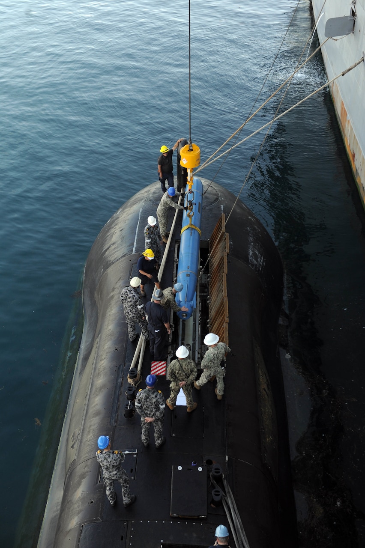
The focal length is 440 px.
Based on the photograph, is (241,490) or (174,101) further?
(174,101)

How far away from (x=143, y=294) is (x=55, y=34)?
134 ft

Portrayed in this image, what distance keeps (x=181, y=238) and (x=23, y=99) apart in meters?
25.4

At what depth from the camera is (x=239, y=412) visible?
10125mm

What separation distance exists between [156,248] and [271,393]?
540cm

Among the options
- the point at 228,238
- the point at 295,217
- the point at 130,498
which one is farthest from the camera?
the point at 295,217

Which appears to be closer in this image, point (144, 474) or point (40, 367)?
point (144, 474)

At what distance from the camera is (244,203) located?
23.0 metres

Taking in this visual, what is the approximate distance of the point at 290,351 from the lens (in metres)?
15.4

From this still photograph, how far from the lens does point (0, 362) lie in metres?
15.5

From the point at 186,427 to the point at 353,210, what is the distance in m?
16.6

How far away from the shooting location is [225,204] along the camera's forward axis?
669 inches

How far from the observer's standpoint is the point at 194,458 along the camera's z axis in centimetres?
908

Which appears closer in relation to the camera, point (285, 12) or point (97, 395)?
point (97, 395)

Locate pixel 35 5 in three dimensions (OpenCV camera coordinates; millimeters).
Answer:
(-17440, -31858, 52656)

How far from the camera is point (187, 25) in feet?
141

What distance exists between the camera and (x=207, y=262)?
557 inches

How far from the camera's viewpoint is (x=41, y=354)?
15.8 metres

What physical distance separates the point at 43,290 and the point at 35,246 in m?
3.25

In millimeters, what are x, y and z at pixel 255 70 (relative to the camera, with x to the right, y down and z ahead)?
(5792, -16247, 35438)

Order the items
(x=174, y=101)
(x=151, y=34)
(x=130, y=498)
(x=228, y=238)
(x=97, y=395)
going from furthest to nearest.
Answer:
1. (x=151, y=34)
2. (x=174, y=101)
3. (x=228, y=238)
4. (x=97, y=395)
5. (x=130, y=498)

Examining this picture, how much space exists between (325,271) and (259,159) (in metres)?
10.6

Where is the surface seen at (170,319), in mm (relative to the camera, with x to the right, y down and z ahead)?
(-319, 1193, 11617)
